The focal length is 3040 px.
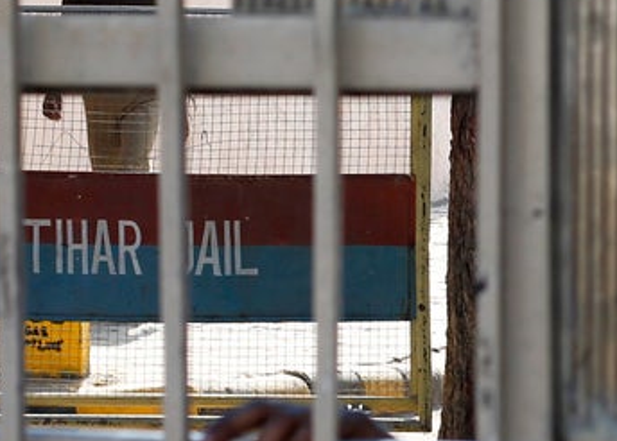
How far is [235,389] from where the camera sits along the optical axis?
13166 millimetres

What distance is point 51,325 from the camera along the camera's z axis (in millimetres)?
13927

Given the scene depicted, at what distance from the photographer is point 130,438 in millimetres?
4263

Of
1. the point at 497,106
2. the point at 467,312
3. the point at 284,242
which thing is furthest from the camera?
the point at 284,242

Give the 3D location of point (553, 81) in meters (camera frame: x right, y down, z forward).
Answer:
(0.33, -0.19, 4.09)

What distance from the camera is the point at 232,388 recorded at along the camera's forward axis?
43.3ft

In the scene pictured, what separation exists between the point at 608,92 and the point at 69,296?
8822 millimetres

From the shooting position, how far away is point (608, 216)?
13.5 feet

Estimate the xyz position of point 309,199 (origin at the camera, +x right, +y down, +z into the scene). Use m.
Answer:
(0.00, -0.09, 12.61)

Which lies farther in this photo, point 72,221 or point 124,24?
point 72,221

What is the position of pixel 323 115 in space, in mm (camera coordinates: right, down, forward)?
(20, -140, 4062)

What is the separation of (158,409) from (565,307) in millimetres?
9460

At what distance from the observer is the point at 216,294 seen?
1269cm

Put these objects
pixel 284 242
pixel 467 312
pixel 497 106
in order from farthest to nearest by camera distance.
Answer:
pixel 284 242 > pixel 467 312 > pixel 497 106

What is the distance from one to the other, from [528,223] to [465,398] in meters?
6.04

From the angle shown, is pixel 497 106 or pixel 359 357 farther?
pixel 359 357

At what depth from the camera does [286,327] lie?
14818 mm

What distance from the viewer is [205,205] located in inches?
498

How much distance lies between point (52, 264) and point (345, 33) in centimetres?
881

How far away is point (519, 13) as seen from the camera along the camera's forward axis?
4.06 m

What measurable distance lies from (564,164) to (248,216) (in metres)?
8.53

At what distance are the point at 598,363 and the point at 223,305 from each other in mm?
8586

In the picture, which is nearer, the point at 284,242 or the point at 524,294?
the point at 524,294
